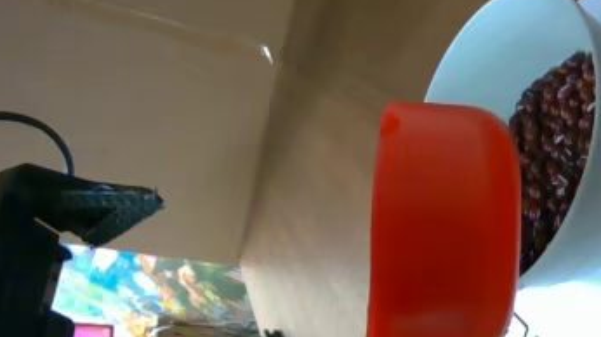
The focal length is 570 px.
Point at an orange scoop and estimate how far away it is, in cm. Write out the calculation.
Position in the image: (447, 164)
Edges: (370, 262), (517, 273)
Span in pixels = sqrt((517 - 370)^2 + (273 - 262)^2) = 147 px
True span: about 2.6 cm
Distance from the camera = focal length * true span / span in pixels = 570 * 2.6 / 147 = 10.1 cm
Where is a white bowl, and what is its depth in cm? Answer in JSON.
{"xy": [528, 28], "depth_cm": 23.0}
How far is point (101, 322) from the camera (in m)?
2.51
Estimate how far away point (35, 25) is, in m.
0.85
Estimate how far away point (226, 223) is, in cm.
105.6
